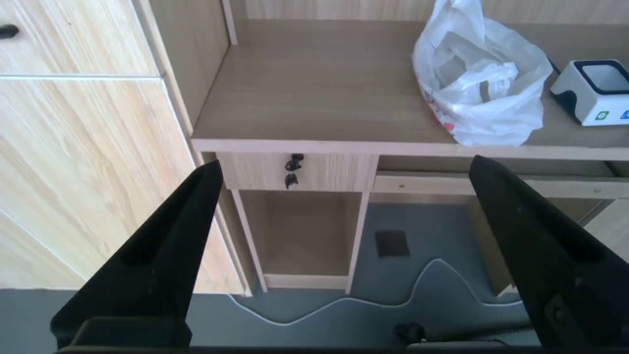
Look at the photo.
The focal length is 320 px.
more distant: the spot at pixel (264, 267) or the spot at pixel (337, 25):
the spot at pixel (264, 267)
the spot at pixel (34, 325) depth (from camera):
35.0 inches
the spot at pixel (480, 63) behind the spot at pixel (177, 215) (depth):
13.7 inches
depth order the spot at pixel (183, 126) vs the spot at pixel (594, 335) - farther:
the spot at pixel (183, 126)
